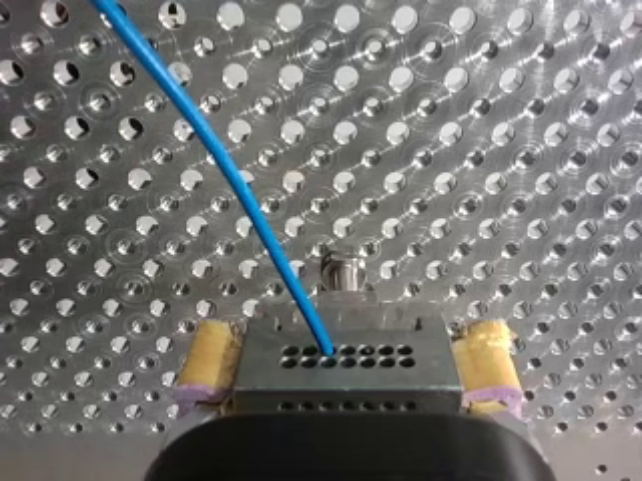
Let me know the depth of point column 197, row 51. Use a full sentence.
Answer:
The distance from the camera to point column 197, row 51 is 215 mm.
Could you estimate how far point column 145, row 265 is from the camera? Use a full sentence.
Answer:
The depth of point column 145, row 265 is 256 mm.
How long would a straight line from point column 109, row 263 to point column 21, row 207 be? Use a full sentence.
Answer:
Measured in 3D, the distance from point column 109, row 263 to point column 21, row 207 is 39 mm.
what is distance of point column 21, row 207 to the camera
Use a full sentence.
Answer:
The camera is separated from point column 21, row 207 by 244 mm.
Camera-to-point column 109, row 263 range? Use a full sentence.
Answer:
Point column 109, row 263 appears at a camera distance of 256 mm.
